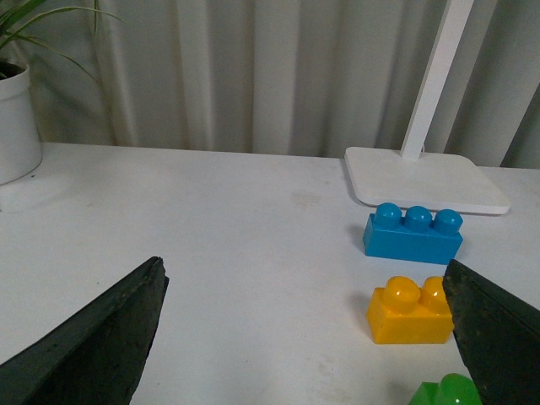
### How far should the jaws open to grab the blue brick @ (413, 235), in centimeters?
I'd say 6.3 cm.

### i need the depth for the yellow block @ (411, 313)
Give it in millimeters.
Its depth is about 273 mm.

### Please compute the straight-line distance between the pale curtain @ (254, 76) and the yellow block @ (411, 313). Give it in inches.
About 19.0 in apart.

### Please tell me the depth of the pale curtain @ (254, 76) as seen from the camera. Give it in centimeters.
Roughly 60.3 cm.

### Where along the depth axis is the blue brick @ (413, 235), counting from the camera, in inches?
Roughly 14.4 in from the viewpoint.

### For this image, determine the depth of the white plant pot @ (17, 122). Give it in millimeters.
It's roughly 473 mm from the lens.

